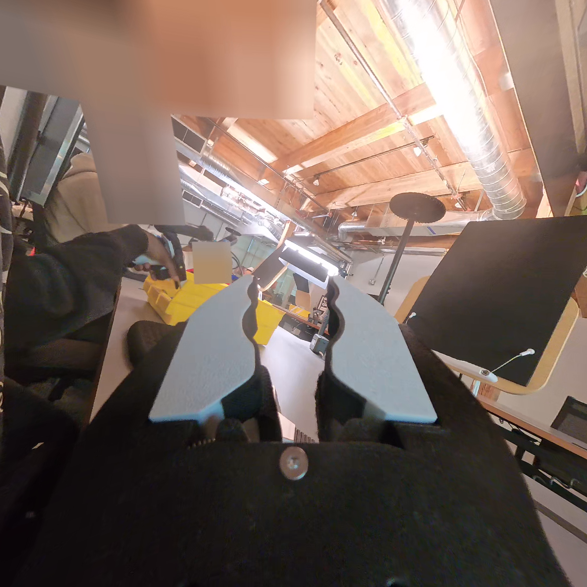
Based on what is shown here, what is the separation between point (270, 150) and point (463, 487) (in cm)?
553.4

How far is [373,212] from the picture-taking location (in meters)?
4.709

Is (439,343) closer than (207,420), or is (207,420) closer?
(207,420)

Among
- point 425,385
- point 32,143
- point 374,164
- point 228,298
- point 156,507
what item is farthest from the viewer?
point 374,164

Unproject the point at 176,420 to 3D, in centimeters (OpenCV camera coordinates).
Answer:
(-2.9, 3.2, 6.1)

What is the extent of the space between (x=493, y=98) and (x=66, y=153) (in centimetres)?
332.7

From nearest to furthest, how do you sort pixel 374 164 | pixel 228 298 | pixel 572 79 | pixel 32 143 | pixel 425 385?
pixel 425 385 < pixel 228 298 < pixel 32 143 < pixel 572 79 < pixel 374 164

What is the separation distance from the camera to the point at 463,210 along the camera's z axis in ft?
11.722

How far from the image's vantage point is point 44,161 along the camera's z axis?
598 mm

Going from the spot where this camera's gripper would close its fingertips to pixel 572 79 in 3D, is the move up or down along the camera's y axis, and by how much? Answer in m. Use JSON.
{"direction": "up", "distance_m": 1.488}

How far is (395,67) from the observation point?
8.157ft

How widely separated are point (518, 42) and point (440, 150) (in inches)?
87.68

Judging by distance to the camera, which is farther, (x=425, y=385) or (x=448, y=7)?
(x=448, y=7)

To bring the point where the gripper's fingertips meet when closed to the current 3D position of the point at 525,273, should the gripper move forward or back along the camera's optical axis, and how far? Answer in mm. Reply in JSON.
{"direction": "forward", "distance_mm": 419}

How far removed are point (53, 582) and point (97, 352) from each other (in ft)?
1.522

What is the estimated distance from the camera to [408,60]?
2.376m

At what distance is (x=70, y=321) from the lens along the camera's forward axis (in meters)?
0.364

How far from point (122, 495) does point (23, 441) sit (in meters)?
0.248

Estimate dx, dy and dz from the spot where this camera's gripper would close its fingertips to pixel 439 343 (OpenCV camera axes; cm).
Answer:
(35.3, 13.0, 45.1)

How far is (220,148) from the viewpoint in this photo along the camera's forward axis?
16.108 ft

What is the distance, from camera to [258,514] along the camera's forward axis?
0.043 metres

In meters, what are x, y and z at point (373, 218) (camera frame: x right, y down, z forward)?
(1.454, -1.365, 4.460)

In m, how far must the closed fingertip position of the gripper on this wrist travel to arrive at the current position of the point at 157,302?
0.481

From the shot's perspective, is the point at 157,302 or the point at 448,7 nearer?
the point at 157,302

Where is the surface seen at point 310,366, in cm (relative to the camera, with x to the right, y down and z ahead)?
(4.6, 19.5, 65.8)

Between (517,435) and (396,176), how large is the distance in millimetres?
3833

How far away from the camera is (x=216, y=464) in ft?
0.163
